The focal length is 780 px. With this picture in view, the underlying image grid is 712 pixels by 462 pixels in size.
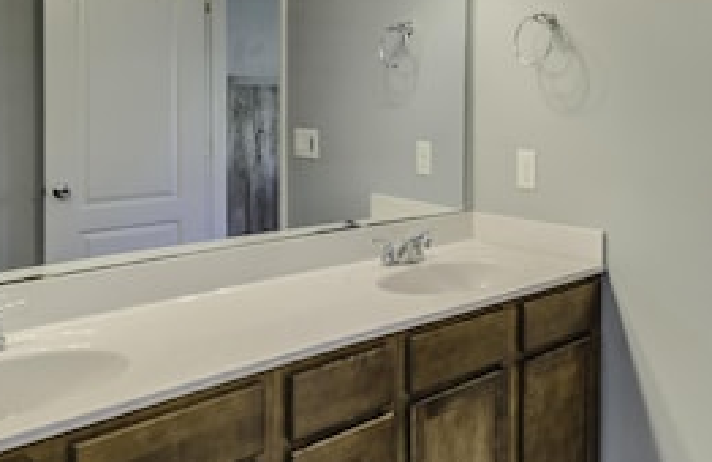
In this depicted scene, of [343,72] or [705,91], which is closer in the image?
[705,91]

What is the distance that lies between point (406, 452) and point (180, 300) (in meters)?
0.65

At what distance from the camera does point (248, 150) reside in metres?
2.20

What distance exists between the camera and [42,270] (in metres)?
1.91

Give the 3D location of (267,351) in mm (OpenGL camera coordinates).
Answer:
(-152, -222, -1634)

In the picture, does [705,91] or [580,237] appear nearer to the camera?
[705,91]

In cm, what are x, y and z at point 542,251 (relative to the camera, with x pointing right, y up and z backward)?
(58, -6, -240)

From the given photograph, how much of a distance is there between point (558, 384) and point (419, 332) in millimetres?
559

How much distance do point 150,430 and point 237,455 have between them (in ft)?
0.62

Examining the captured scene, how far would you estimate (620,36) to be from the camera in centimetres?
206

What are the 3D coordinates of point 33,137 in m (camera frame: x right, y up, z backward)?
(-0.69, 0.22, -1.91)

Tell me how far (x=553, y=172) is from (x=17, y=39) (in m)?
1.42

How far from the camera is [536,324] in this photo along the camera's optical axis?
82.0 inches

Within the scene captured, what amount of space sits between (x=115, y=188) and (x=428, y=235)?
35.0 inches

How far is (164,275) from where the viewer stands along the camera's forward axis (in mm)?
2038

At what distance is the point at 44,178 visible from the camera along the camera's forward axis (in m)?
1.92

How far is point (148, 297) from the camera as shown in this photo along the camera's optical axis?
2.02m

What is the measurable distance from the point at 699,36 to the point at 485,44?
2.53 feet

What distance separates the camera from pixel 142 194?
2059mm

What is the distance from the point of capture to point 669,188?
2.01 meters
